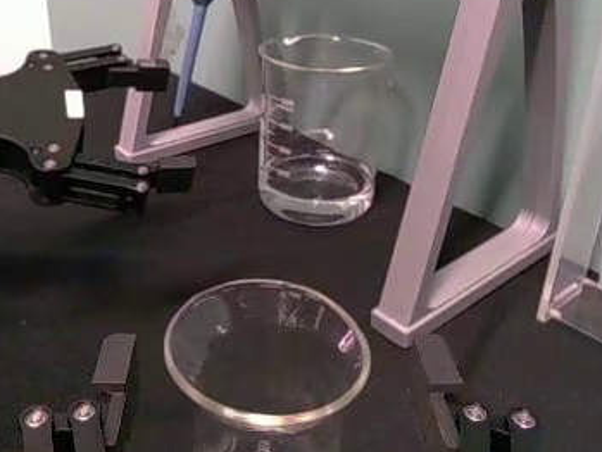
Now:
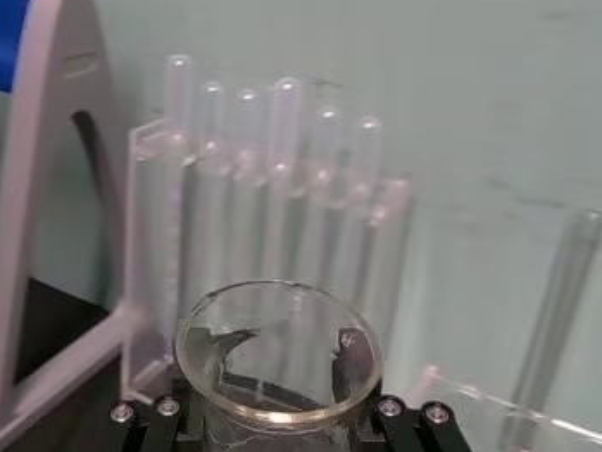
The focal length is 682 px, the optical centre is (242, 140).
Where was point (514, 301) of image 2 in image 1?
out of view
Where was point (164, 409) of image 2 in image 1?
on the gripper
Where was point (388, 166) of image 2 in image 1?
out of view
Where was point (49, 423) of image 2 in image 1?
[460, 326]
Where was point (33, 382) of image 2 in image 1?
[440, 280]
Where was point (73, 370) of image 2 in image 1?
[481, 275]
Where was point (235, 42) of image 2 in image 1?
out of view
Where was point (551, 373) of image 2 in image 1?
out of view
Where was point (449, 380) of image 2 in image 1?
out of view
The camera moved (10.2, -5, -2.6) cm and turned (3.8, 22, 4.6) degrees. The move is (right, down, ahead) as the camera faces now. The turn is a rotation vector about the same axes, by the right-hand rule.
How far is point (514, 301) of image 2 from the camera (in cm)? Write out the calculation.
In image 1: out of view, so can't triangulate
Depth ~ 38.0 cm
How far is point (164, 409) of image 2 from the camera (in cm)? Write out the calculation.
In image 1: it moves with the camera, so can't triangulate
Depth ~ 13.8 cm
